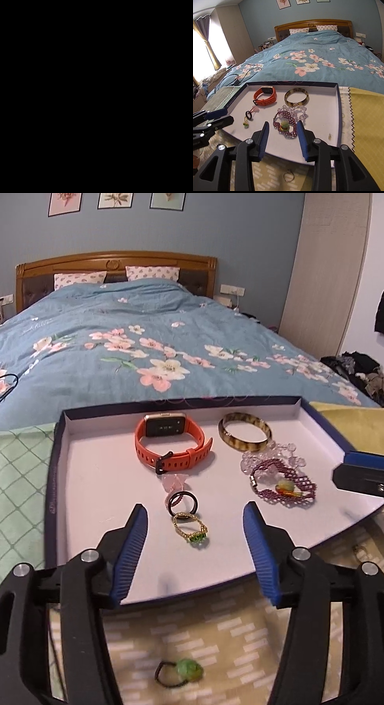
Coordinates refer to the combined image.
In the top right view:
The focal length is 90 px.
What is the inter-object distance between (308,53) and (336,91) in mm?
591

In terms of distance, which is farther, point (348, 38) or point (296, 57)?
point (348, 38)

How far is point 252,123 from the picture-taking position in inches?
8.00

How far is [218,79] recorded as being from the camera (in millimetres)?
1689

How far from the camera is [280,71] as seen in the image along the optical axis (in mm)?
505

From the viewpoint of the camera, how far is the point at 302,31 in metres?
1.592

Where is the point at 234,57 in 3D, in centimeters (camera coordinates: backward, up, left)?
(-199.6, 102.7, 139.5)

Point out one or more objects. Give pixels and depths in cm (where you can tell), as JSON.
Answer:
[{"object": "purple bracelet", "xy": [291, 121]}, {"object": "shallow white navy-rimmed tray", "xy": [339, 105], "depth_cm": 16.9}, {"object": "floral blue bed", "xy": [320, 45], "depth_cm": 92.9}]

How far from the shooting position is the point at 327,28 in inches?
52.83

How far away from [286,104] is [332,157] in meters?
0.174

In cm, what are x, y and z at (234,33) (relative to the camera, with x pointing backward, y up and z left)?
(-179.7, 172.2, 139.9)

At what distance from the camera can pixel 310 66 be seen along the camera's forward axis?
0.506 m

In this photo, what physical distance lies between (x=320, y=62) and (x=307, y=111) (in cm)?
44.4

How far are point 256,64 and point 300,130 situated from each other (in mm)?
985

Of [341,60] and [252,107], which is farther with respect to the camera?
[341,60]

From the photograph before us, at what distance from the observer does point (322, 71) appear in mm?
457

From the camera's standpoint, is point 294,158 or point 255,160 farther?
point 294,158

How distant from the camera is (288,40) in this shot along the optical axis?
1455 mm
